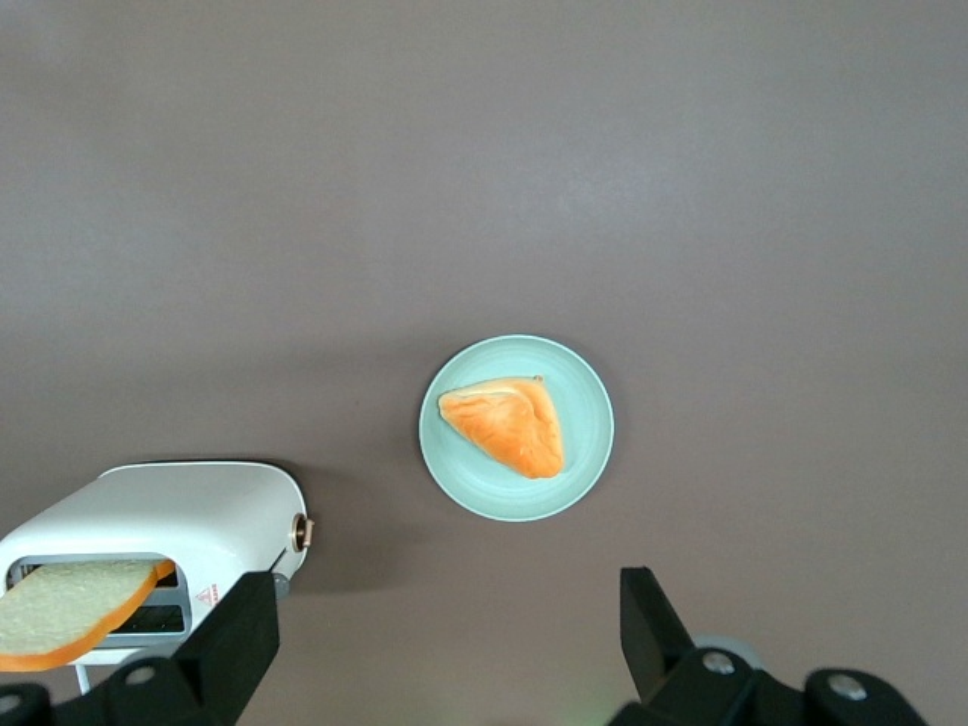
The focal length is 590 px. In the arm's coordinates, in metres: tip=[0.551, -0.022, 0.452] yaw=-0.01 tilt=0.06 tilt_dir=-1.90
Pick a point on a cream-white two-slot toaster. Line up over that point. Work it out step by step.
Cream-white two-slot toaster: at (165, 522)
Spot straight below the gripper: (490, 337)
Error right in the image ≈ -0.273 m
Error up in the image ≈ -0.132 m
Image right, in the arm's axes = (cos(yaw), sin(yaw)) = (cos(-0.01), sin(-0.01)) = (1.000, -0.010)
Image up, in the arm's axes = (-sin(yaw), cos(yaw)) = (0.010, 1.000)
Move = error right × image right + error up × image up = -0.273 × (1.000, -0.010) + (-0.132) × (0.010, 1.000) = (-0.274, -0.129) m
New position = tip + move = (0.551, -0.022) + (-0.274, -0.129) = (0.277, -0.151) m
Length of the move = √((-0.274)² + (-0.129)²) = 0.303 m
Lined up already (within 0.02 m)? 0.303 ≥ 0.02, so no
